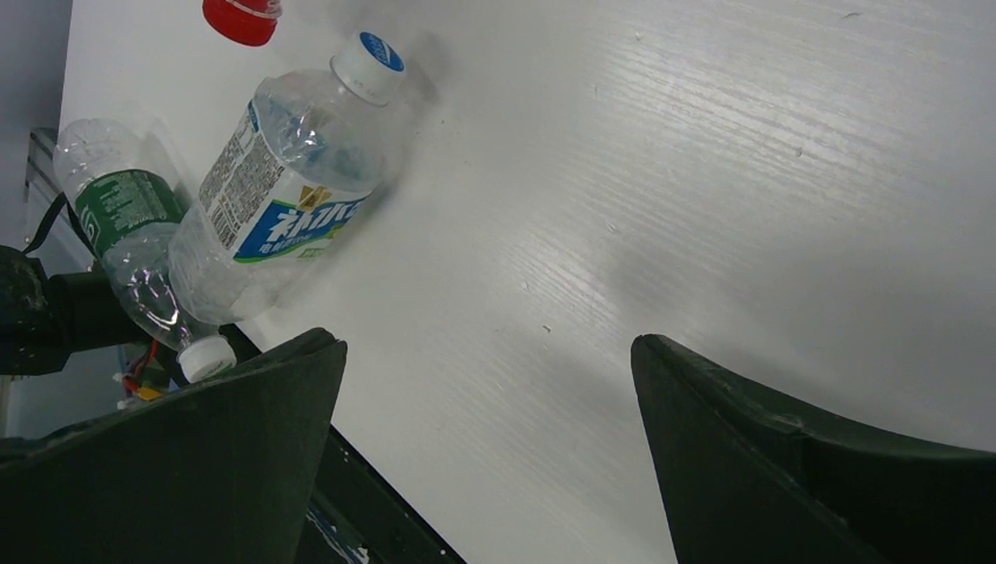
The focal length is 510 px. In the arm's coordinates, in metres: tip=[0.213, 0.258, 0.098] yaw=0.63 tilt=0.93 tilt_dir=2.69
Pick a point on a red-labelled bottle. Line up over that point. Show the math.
Red-labelled bottle: pixel (250, 29)
Spot straight below the gripper: (598, 306)
Offset right in the image ≈ -0.153 m
Offset up in the image ≈ 0.129 m
Image right, in the arm's axes = (cos(yaw), sin(yaw)) = (cos(0.63), sin(0.63)) = (0.808, 0.589)
Image up, in the arm's axes = (-sin(yaw), cos(yaw)) = (-0.589, 0.808)
Move = offset right * image right + offset up * image up = -0.153 * (0.808, 0.589) + 0.129 * (-0.589, 0.808) = (-0.200, 0.014) m
Goal = tip + move = (0.213, 0.258) + (-0.200, 0.014) = (0.013, 0.272) m
Distance to move = sqrt((-0.200)^2 + 0.014^2) = 0.200 m
Lined up already (within 0.02 m)? 0.200 >= 0.02, so no
